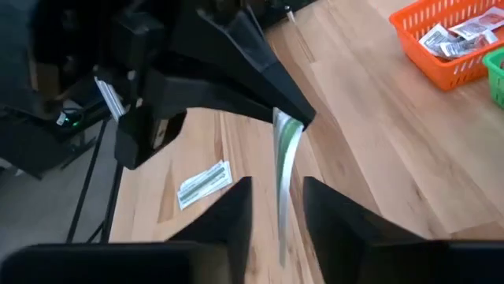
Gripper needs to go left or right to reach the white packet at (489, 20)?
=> Right.
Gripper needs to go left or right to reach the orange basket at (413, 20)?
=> Right.
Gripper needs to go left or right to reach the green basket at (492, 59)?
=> Right.
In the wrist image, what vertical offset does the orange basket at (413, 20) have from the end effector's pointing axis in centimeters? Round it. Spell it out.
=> Up nine centimetres.
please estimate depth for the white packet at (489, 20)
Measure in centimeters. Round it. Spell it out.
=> Thirty-one centimetres.
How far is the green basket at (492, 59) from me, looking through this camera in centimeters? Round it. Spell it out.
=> Twenty-four centimetres.
